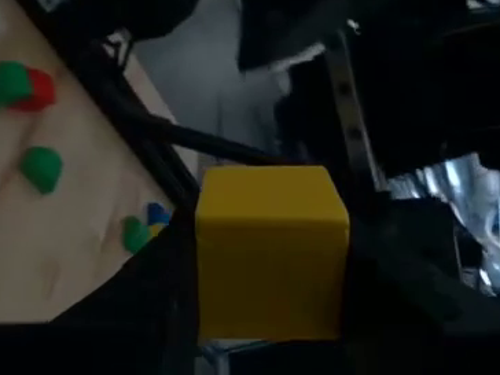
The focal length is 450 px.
If a strip of tape covers one side edge of the picture far enough to hide the blue block at <155, 208> but not the green block at <41, 161>, which edge is it on: left or right? -> Right.
With zero at the image's left edge, would a horizontal ruler reading at the blue block at <155, 208> exceed one at the green block at <41, 161>? -> Yes.
